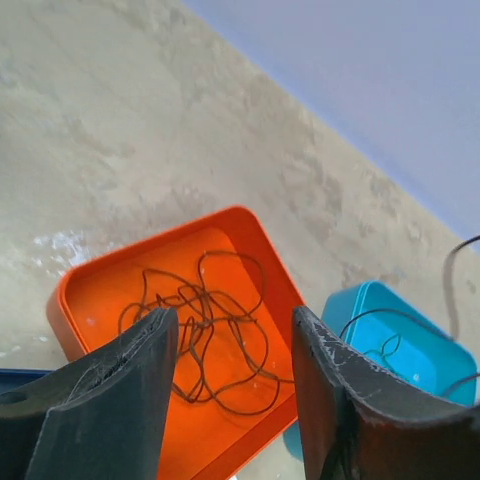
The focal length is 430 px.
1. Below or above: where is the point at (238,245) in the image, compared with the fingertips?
above
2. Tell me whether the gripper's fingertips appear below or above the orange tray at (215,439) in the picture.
above
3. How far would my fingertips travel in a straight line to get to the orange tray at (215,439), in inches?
10.1 inches
